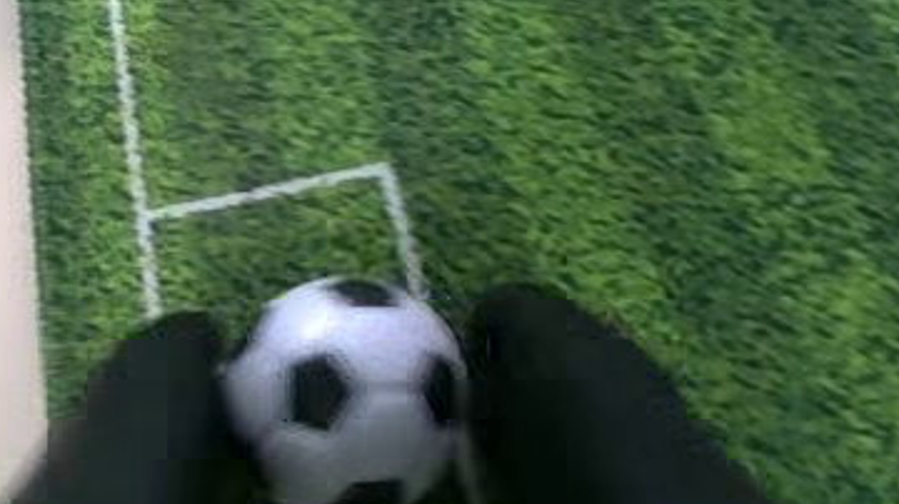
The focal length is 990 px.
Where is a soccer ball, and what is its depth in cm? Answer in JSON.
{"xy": [345, 382], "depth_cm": 8.2}
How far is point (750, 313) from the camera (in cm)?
10.5
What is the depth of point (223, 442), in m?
0.092
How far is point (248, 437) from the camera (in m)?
0.087
